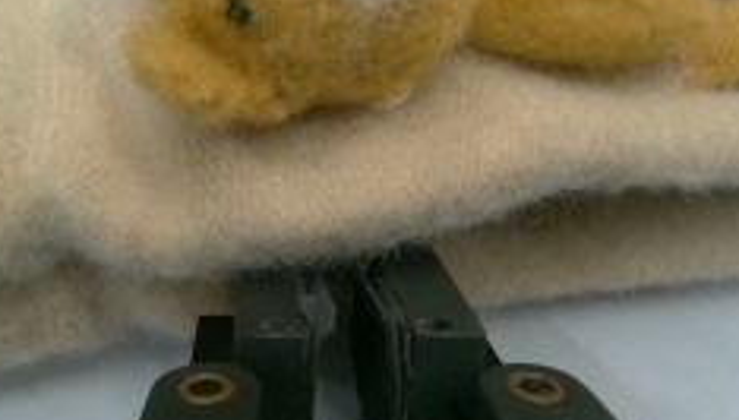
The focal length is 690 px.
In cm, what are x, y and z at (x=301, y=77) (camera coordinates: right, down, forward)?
(-0.8, -1.5, 7.7)

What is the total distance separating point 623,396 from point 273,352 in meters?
0.064

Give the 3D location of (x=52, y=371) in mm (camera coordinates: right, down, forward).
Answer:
(-55, 28, 111)

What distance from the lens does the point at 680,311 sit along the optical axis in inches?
4.34

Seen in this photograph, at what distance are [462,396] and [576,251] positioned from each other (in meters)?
0.038

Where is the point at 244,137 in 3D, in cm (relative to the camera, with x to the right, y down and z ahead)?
(-1.5, -0.9, 8.2)

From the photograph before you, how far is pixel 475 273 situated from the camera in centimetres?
10.0

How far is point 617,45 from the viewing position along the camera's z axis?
90mm

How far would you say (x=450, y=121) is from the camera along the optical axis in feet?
0.281

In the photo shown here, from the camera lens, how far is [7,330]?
3.46 inches

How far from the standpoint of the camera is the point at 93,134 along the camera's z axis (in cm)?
7.9

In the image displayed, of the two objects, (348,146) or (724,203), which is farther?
(724,203)

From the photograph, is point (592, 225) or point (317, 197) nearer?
point (317, 197)

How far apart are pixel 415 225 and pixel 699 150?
35 mm

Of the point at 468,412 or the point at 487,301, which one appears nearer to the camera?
the point at 468,412

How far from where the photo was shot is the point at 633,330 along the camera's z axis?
11.4 cm

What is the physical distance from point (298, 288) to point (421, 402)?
0.068 ft

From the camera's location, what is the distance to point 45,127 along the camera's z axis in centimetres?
7.8

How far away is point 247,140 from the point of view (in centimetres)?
8.2

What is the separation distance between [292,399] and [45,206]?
0.036 meters

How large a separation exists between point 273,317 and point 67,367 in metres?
0.057
